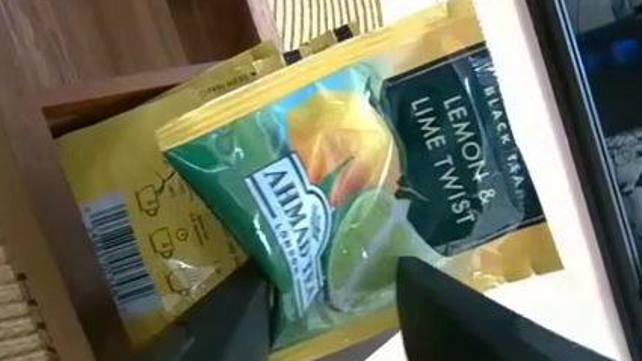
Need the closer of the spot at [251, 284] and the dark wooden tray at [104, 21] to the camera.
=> The spot at [251, 284]
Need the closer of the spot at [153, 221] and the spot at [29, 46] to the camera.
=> The spot at [153, 221]
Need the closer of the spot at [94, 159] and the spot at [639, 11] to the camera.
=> The spot at [94, 159]
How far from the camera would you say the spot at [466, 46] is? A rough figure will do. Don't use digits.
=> One hundred two millimetres
